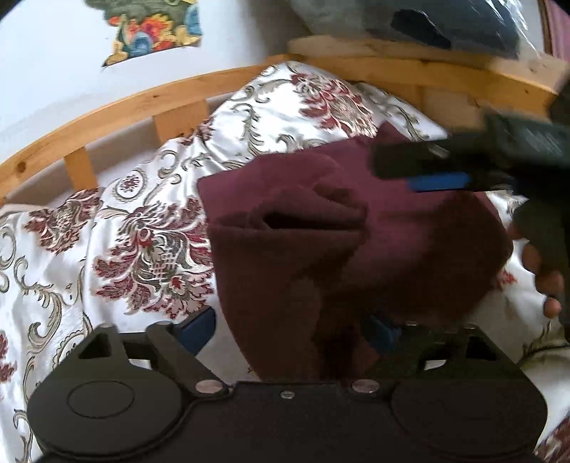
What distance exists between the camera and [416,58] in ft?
1.216

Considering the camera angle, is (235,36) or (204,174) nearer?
(204,174)

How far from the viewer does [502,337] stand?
159mm

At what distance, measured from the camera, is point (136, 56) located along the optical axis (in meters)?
0.375

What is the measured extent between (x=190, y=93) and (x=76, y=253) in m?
0.363

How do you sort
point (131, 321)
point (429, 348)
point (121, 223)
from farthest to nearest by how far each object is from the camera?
point (121, 223), point (131, 321), point (429, 348)

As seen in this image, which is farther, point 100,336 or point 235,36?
point 235,36

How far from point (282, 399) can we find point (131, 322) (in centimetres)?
21.3

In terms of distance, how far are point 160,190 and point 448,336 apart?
0.386m

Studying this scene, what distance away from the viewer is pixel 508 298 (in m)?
0.180

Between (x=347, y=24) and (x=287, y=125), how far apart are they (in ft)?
0.889

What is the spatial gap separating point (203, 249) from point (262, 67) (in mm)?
482

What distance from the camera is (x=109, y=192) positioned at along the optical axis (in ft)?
1.163

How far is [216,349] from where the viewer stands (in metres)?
0.201

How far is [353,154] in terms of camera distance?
1.088ft

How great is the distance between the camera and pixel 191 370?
0.066 metres

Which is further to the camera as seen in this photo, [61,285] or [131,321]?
[61,285]

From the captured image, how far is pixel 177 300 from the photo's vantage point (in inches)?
9.56

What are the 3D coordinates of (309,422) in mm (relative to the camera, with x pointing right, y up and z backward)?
(4, -38, -48)

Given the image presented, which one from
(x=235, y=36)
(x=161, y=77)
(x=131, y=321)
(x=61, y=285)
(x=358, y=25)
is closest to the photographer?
(x=131, y=321)

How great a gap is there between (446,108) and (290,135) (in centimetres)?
31.6

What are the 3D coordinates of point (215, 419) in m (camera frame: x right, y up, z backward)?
(-0.016, -0.038, -0.048)

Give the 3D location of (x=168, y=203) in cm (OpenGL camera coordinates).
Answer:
(-15.5, 5.4, -31.5)
